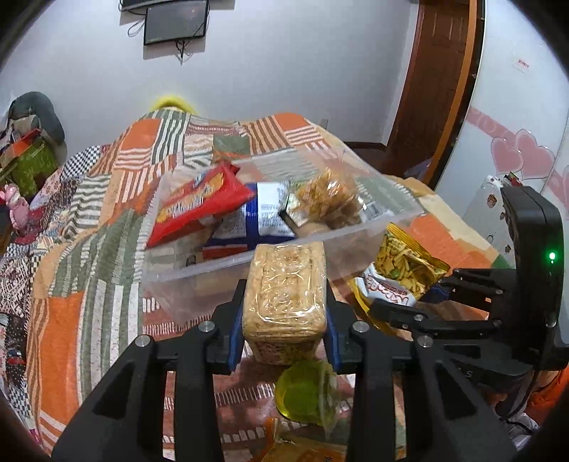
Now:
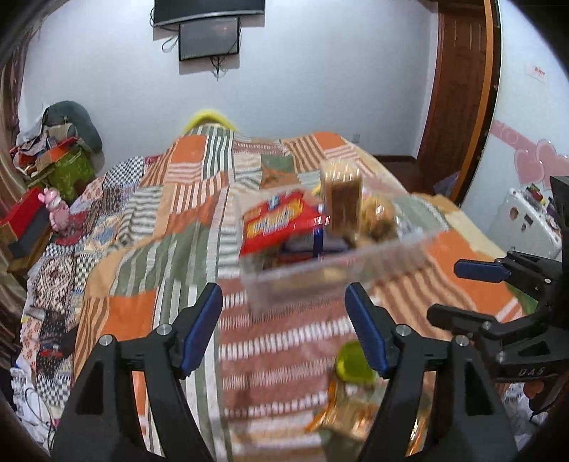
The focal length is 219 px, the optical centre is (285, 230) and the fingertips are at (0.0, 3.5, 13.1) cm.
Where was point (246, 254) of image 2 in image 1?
[156, 245]
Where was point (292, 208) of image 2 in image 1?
[213, 184]
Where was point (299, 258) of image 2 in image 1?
[230, 252]
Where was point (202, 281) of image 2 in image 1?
[129, 278]
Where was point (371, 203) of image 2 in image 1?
[323, 176]
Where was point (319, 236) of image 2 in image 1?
[253, 222]
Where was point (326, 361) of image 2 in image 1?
[264, 387]
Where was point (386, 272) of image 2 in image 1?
[347, 266]
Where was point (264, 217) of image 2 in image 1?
[183, 197]
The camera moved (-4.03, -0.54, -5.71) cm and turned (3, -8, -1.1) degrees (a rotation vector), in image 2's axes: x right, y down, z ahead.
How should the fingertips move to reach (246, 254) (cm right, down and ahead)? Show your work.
In image 1: (156, 245)
Lens distortion: too large to triangulate
Depth ~ 20.5 cm
Right of the camera = (x - centre x) * depth / focal length = (246 - 285) * 20.5 / 219 = -3.7 cm
Down from the camera = (y - centre y) * depth / focal length = (254 - 230) * 20.5 / 219 = 2.2 cm
Offset = (right, down, depth) - fingertips = (-3.7, 2.2, 20.5) - (0.0, 3.5, 13.1) = (-3.7, -1.3, 7.4) cm
Between the fingers? no
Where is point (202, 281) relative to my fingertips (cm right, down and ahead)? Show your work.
In image 1: (129, 278)
Lens distortion: too large to triangulate
Depth ~ 28.3 cm
Right of the camera ~ -11.5 cm
Down from the camera ~ 7.1 cm
Offset = (right, down, depth) - fingertips = (-11.5, 7.1, 28.3) - (0.0, 3.5, 13.1) = (-11.5, 3.6, 15.2) cm
Between the fingers? no
